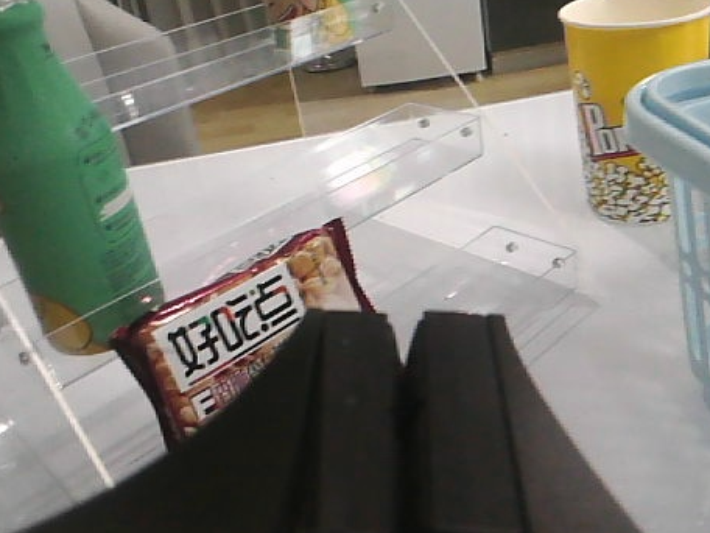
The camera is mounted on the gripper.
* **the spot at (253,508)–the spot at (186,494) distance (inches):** 0.3
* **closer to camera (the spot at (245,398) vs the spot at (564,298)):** spot at (245,398)
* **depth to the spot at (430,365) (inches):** 3.9
